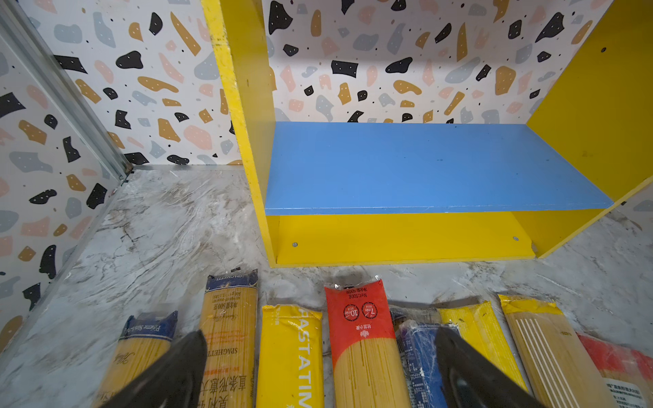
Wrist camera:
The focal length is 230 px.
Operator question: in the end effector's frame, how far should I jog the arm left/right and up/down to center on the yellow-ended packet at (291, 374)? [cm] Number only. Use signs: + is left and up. (3.6, -20.0)
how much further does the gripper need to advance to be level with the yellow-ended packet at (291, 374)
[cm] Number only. 10.7
